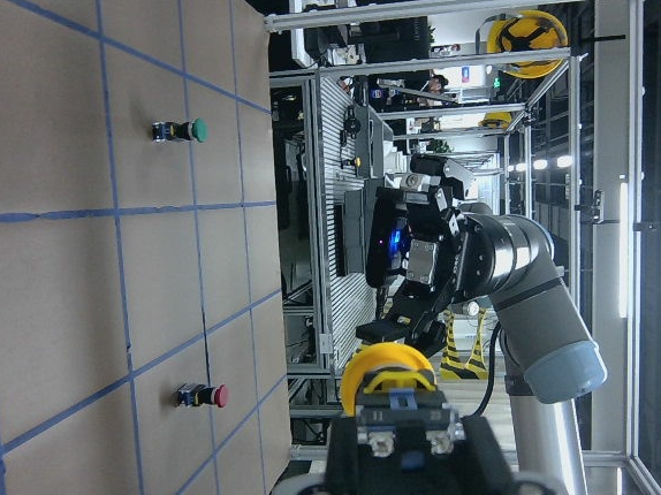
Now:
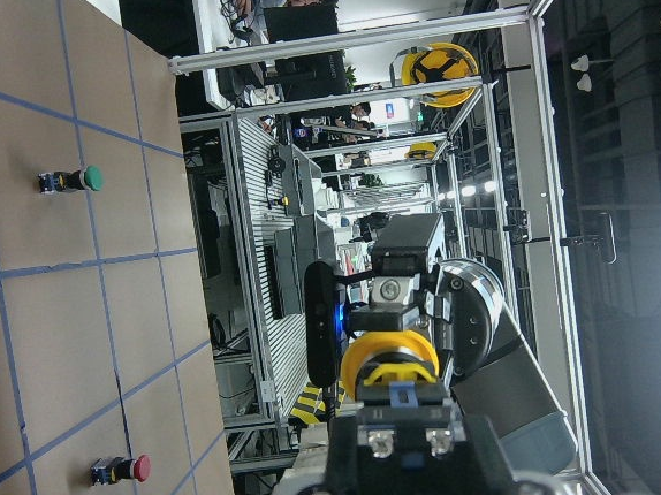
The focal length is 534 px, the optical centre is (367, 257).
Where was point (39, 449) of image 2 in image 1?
[140, 368]
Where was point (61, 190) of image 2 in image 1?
[171, 139]
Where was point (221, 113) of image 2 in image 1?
[305, 71]
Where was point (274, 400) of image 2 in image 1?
[331, 352]
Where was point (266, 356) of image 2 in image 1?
[327, 310]
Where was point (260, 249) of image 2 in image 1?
[330, 207]
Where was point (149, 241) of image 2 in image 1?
[236, 191]
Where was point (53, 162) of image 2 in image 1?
[164, 113]
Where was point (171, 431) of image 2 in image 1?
[243, 367]
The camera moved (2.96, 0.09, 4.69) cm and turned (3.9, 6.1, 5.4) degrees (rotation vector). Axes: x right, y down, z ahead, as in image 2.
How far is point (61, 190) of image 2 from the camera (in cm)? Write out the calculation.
Same point in image 1: (171, 139)
Lens distortion: small
Without the rotation = (171, 139) rotated by (-3.9, -6.1, -5.4) degrees = (97, 194)
Shift in x = 97 - 61 = 36 px
Pixels from centre = 97 - 367 = -270 px
Depth = (focal length · move right - pixels from centre · move ahead) / shift = (534 · 2.96 - (-270) · 4.69) / 36 = (1580.64 - (-1266.3)) / 36 = 2846.94 / 36 = 79.1 cm
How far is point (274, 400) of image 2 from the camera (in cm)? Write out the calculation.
Same point in image 1: (331, 352)
Lens distortion: small
Without the rotation = (331, 352) rotated by (-3.9, -6.1, -5.4) degrees = (284, 397)
Shift in x = 284 - 274 = 10 px
Pixels from centre = 284 - 367 = -83 px
Depth = (focal length · move right - pixels from centre · move ahead) / shift = (534 · 2.96 - (-83) · 4.69) / 10 = (1580.64 - (-389.27)) / 10 = 1969.91 / 10 = 197.0 cm
